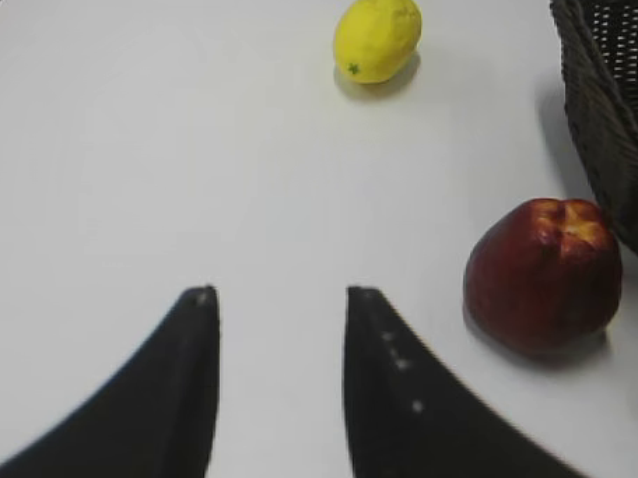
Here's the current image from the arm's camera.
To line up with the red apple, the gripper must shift right.
